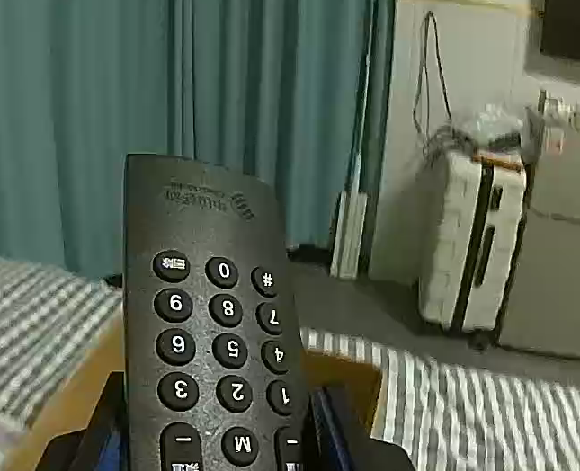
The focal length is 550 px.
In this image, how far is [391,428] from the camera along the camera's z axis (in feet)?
1.620

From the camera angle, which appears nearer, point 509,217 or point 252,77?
point 509,217

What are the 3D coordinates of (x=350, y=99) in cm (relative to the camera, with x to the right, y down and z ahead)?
(24.4, -53.6, 215.0)

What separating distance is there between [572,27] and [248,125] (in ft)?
4.448

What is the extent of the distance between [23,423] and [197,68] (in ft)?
6.517

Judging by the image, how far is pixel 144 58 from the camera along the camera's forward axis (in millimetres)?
2029

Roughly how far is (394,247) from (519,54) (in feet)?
3.053

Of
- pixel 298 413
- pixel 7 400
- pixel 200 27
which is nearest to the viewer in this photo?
pixel 298 413

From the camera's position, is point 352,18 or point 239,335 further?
point 352,18

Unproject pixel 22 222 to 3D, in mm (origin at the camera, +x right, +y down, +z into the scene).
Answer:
(-768, -41, 1477)

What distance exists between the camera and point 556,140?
1584 mm

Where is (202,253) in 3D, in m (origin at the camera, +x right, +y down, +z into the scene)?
(-0.019, 0.004, 0.122)

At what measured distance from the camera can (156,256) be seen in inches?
4.61

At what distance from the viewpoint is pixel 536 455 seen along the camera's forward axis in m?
0.468

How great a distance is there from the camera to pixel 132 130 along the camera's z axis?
2033mm

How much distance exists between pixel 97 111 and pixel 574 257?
65.70 inches

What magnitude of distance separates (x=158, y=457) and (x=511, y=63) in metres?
2.090

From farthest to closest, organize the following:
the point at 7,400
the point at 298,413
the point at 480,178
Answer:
1. the point at 480,178
2. the point at 7,400
3. the point at 298,413

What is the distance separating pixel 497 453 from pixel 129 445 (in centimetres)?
46.9

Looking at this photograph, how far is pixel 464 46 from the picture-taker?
1920mm

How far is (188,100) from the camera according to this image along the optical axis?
226.2 cm

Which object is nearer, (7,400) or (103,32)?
(7,400)

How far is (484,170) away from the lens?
5.403ft
